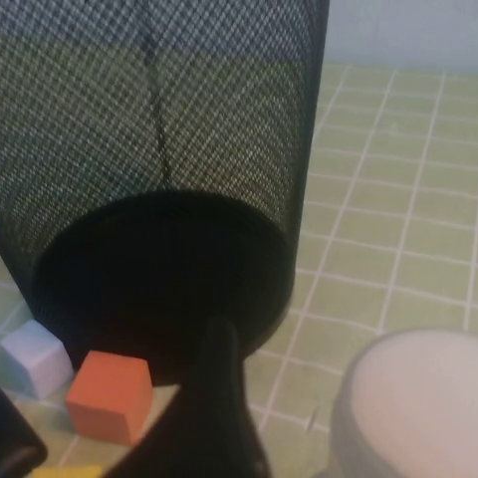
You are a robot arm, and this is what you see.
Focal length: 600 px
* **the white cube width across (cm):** 3.5
